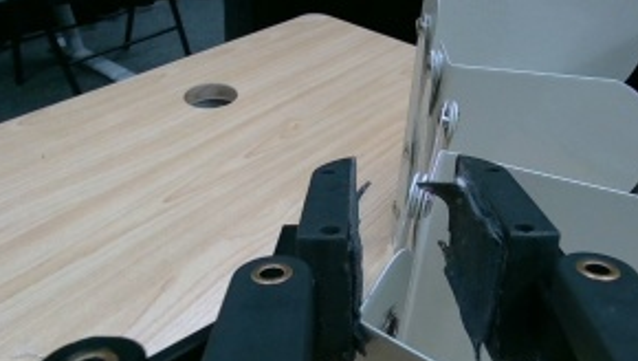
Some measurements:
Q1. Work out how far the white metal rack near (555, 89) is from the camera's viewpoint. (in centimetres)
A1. Its depth is about 18.2 cm.

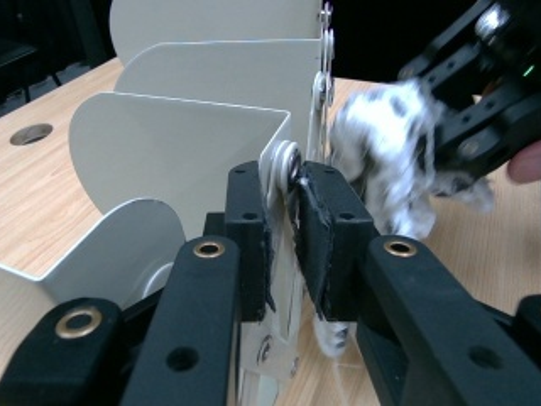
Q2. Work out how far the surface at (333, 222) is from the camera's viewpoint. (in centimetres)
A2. Its depth is about 8.1 cm.

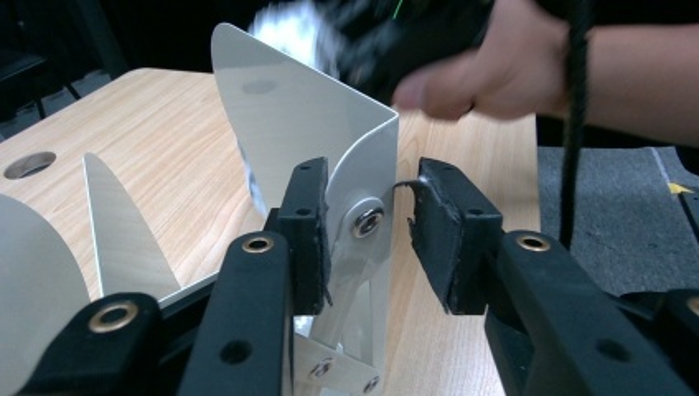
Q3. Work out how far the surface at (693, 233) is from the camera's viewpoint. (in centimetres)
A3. Its depth is about 98.8 cm.

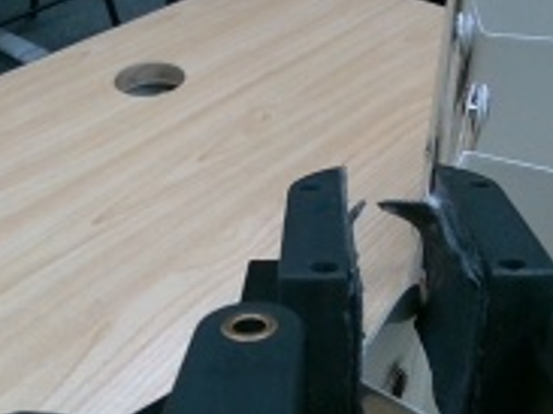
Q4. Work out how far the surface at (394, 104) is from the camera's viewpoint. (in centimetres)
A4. Its depth is about 45.1 cm.

